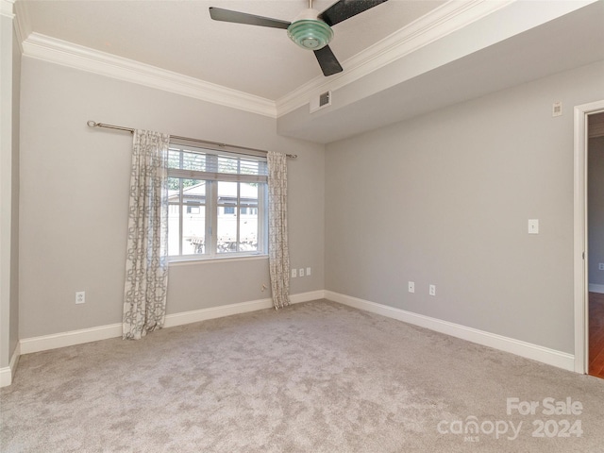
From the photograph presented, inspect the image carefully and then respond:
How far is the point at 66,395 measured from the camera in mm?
2014

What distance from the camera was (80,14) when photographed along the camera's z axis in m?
2.38

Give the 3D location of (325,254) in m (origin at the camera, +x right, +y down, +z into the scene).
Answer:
(0.37, 0.44, 4.74)

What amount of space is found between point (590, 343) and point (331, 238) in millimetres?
3048

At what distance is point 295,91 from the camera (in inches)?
144

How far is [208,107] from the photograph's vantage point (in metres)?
3.64

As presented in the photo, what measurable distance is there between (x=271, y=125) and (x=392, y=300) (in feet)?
9.30

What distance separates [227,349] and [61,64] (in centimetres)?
307

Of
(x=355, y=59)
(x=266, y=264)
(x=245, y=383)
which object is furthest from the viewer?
(x=266, y=264)

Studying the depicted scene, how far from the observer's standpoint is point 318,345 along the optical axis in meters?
2.86

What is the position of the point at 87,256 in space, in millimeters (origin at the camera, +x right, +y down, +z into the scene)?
(-2090, 289, 2914)

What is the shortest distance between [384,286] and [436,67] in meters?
2.51

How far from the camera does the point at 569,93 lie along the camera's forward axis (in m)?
2.40

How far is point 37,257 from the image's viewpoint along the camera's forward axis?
2.68 meters

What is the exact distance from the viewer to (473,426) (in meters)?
1.73

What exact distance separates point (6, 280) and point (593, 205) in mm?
7750

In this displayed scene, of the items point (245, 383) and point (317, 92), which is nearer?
point (245, 383)

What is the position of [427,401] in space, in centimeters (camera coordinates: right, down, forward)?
(82, 114, 195)

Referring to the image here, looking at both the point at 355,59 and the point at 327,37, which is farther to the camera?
the point at 355,59

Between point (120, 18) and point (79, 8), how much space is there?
0.90ft

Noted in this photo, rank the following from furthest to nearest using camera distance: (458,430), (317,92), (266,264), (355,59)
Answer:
(266,264), (317,92), (355,59), (458,430)

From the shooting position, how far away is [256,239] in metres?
4.23

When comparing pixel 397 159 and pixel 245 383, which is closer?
pixel 245 383
